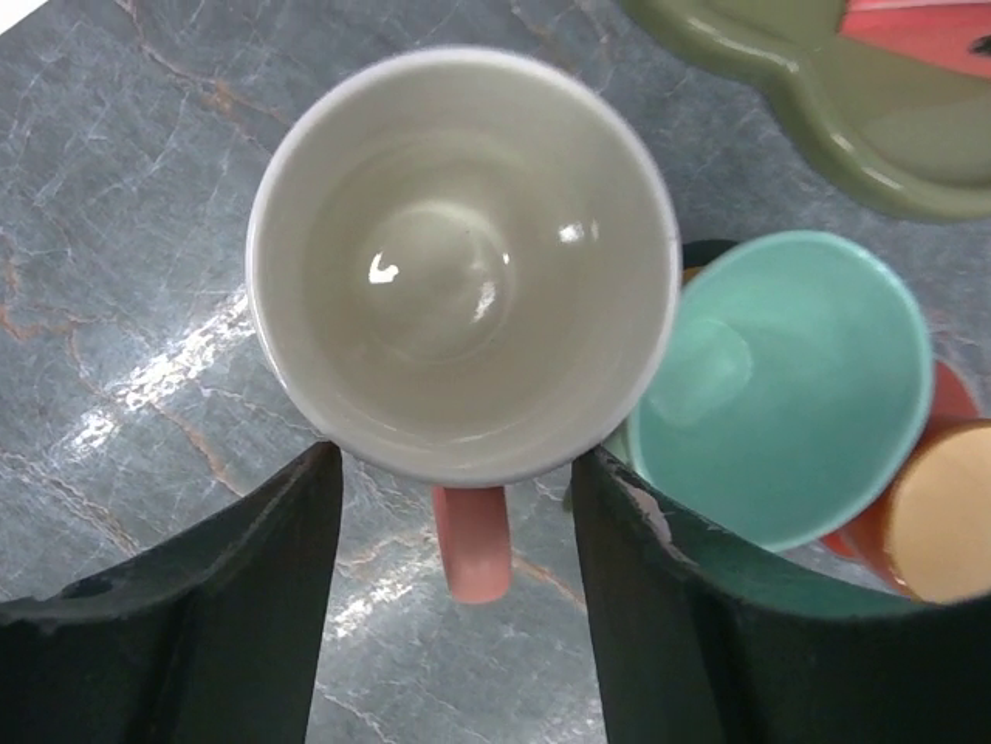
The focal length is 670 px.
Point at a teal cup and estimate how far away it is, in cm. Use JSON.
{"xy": [787, 389], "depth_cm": 23.2}
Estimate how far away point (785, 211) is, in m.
0.247
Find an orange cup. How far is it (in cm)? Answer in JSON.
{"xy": [979, 509], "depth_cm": 20.7}
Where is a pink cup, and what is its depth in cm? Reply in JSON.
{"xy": [462, 264], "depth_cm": 16.1}
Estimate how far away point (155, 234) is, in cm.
22.0
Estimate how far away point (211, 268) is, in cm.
22.4
